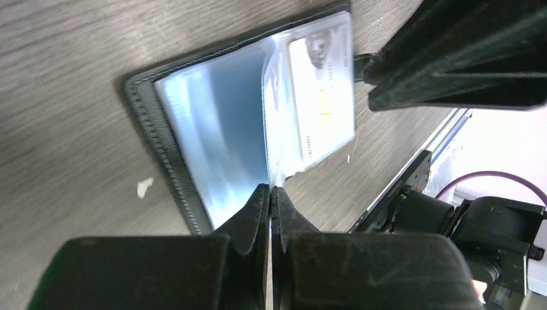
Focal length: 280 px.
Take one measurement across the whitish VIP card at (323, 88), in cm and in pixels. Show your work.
Physical size ~ 8.8 cm
Edges: (319, 31), (329, 154)
Size in pixels = sqrt((329 - 319)**2 + (154 - 31)**2) = 123 px
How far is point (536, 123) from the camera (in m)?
0.476
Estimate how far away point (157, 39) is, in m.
0.117
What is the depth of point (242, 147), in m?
0.164
